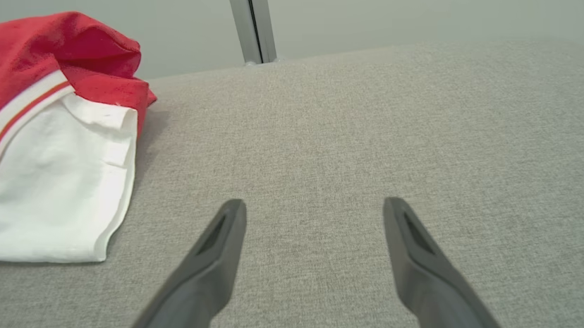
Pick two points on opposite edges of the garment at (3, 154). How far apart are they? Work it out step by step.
Actual size ≈ 15.7 cm
Edge pixels: (3, 23), (3, 259)
Size in the image = 259 − 23 = 236 px
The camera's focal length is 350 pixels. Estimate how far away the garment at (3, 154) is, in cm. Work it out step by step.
Distance = focal length × actual size / size in the image = 350 × 15.7 / 236 = 23.3 cm
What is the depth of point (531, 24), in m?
0.748
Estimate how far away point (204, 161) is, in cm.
27.0
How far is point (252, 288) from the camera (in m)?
0.187
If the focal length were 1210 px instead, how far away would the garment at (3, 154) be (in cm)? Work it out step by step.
Distance = focal length × actual size / size in the image = 1210 × 15.7 / 236 = 80.5 cm
